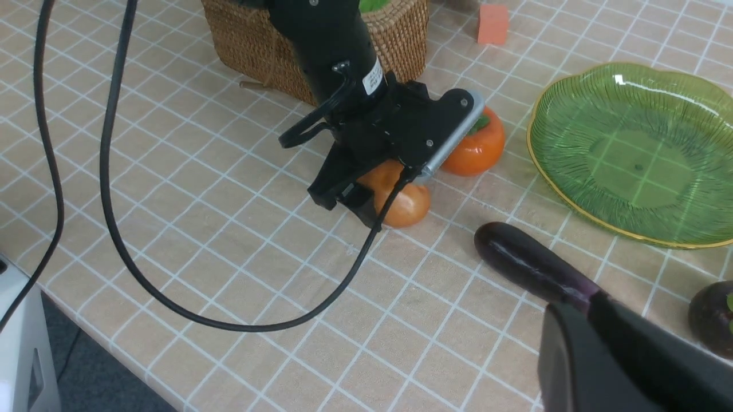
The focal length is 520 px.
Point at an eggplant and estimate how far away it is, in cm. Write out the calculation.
Pixel: (517, 256)
Endpoints: (522, 287), (549, 249)
Span in the image = sqrt((549 - 522)**2 + (287 - 249)**2) = 47 px
Actual span ~ 4.2 cm
Distance from the camera = focal length * actual span / span in the image = 520 * 4.2 / 47 = 46.5 cm
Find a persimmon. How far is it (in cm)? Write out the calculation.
Pixel: (474, 156)
Endpoints: (460, 175), (500, 121)
Span in the image = sqrt((500 - 460)**2 + (175 - 121)**2) = 67 px
Actual span ~ 6.8 cm
Distance from the camera = focal length * actual span / span in the image = 520 * 6.8 / 67 = 52.8 cm
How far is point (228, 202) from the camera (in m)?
0.55
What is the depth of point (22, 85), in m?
0.67
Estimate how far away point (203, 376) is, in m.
0.45
